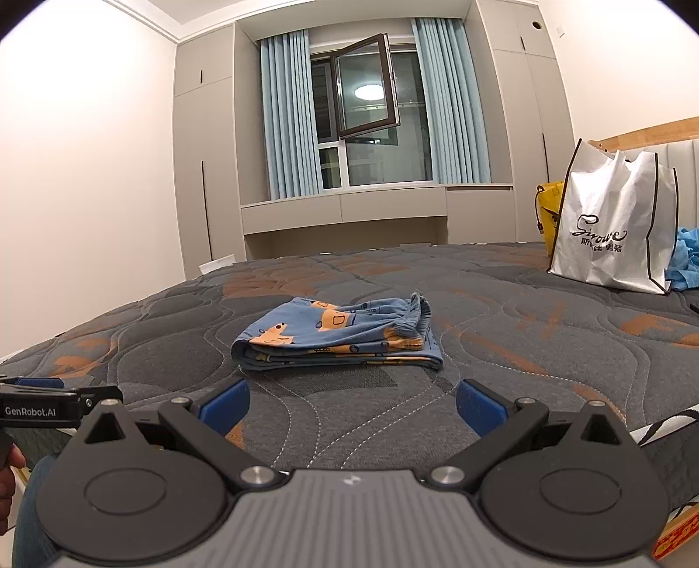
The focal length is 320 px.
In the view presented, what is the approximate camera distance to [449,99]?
7.057 ft

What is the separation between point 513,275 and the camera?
2.532 ft

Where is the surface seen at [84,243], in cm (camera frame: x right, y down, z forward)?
(-151.2, -33.1, 133.1)

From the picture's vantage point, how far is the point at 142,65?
4.919 feet

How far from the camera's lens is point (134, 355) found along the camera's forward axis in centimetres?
44.0

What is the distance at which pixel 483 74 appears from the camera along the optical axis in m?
1.891

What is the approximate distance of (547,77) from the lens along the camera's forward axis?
5.248 feet

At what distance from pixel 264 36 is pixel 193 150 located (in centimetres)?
127.2

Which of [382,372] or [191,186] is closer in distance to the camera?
[382,372]

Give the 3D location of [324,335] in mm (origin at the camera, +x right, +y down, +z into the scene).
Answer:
(-35, 39, 381)

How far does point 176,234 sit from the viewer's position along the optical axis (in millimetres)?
2152

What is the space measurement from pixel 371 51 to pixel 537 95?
1.474 meters

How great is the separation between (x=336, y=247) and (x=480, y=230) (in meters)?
1.126

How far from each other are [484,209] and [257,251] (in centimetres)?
164.4

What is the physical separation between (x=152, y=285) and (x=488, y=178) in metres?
2.614

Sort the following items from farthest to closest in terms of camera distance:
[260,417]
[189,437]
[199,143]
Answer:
[199,143] → [260,417] → [189,437]

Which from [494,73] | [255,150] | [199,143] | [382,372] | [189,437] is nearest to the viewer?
[189,437]

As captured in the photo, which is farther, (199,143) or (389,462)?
(199,143)

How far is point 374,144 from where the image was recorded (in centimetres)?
268.8

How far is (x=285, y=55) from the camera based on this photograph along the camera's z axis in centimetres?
217.2

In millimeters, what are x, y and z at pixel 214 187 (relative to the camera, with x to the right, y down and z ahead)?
(-1005, -829, 2076)

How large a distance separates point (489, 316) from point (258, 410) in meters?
0.376

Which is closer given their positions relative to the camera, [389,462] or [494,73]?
[389,462]
